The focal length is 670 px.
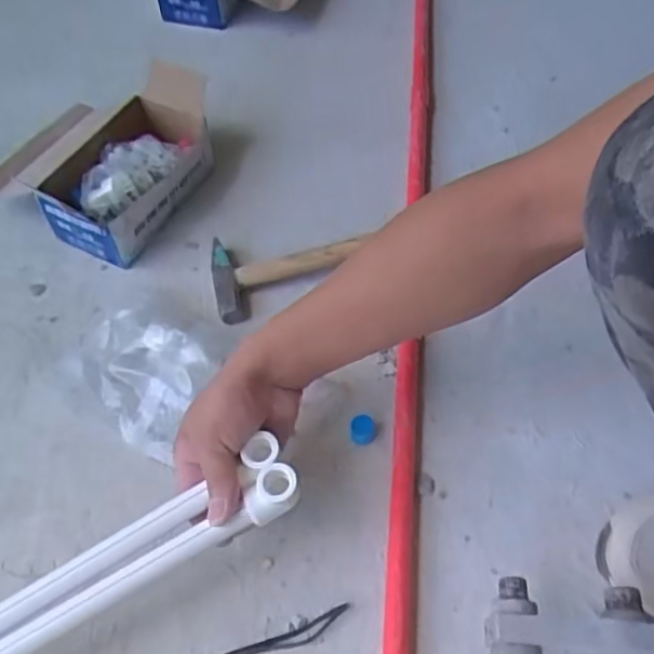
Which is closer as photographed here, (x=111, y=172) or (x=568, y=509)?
(x=568, y=509)

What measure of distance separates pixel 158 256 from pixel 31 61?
52.7cm

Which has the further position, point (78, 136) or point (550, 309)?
point (78, 136)

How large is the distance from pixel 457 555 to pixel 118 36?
90.9 centimetres

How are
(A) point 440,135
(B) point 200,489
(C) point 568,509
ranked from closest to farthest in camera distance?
(B) point 200,489 < (C) point 568,509 < (A) point 440,135

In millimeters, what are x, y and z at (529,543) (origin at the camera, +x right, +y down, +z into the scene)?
(171, 183, 555)

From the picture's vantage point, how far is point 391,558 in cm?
53.6

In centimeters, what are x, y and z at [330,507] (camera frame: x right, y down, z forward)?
(0.3, 15.6, 57.6)

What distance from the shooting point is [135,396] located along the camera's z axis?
0.62m

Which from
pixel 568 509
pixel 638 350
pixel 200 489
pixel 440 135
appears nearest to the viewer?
pixel 638 350

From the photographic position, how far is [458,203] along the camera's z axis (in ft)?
1.48

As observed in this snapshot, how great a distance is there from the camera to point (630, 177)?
233 millimetres

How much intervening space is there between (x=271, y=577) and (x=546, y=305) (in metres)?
0.37

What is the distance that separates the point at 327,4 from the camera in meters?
1.02

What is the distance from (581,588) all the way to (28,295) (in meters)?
0.61

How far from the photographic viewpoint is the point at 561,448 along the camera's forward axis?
23.72 inches

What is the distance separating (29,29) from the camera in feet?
3.37

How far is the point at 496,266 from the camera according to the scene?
45.6 cm

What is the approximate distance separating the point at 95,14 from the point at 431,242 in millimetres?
821

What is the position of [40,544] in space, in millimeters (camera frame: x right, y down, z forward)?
(-244, 186, 577)

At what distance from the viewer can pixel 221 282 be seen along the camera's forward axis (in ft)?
2.26

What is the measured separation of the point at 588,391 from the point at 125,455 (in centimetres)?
43.5

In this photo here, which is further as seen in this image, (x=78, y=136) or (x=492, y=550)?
(x=78, y=136)
